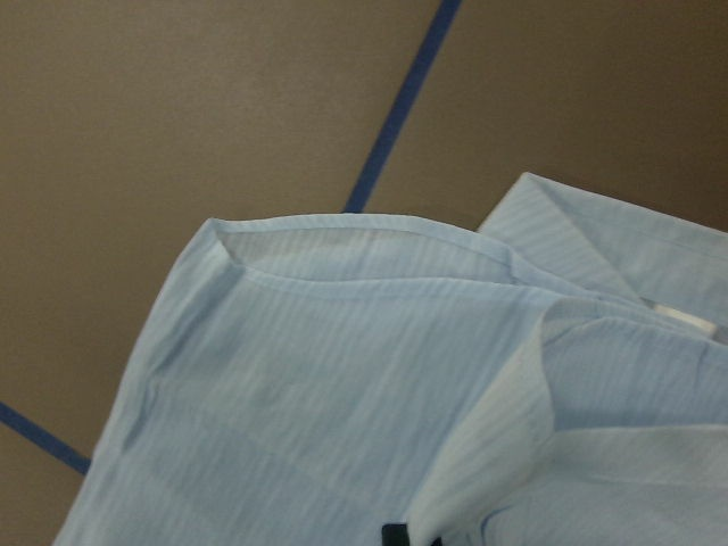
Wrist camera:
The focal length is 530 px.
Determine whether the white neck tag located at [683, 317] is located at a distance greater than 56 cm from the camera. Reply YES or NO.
NO
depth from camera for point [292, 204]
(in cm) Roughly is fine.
about 29 cm
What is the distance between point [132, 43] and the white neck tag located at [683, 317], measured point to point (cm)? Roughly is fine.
about 34 cm
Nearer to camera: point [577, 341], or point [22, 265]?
point [577, 341]
